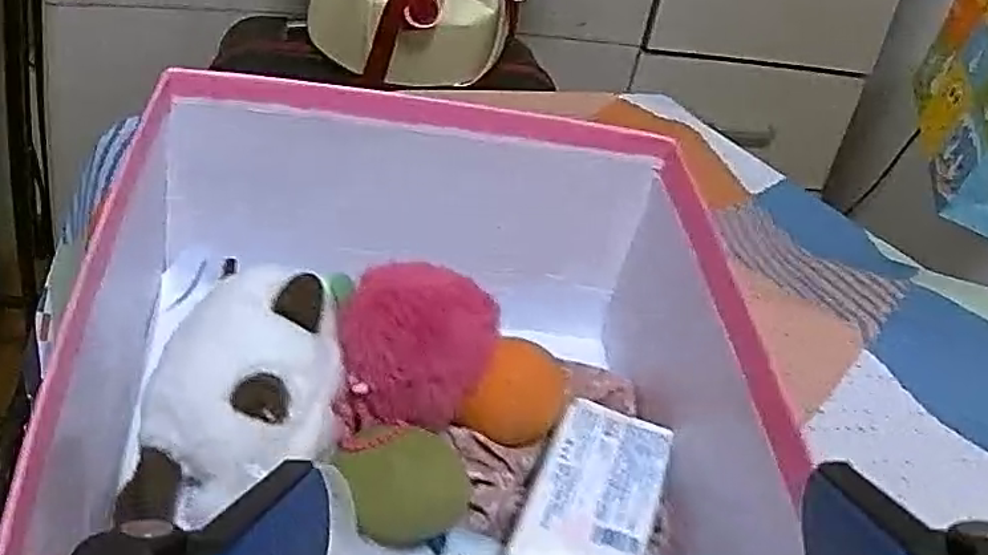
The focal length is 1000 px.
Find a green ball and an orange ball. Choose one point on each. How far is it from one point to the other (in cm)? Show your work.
Green ball: at (408, 479), depth ~ 31.5 cm
Orange ball: at (518, 401), depth ~ 34.6 cm
Difference in the image plane ~ 4.1 cm
Depth difference = 34.6 - 31.5 = 3.1 cm
Total distance = sqrt(difference in the image plane**2 + depth difference**2) = sqrt(4.1**2 + 3.1**2) = 5.1 cm
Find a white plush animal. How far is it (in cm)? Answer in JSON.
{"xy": [246, 383], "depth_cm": 29.9}
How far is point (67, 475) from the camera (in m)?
0.234
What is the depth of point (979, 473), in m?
0.448
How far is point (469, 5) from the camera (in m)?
0.866
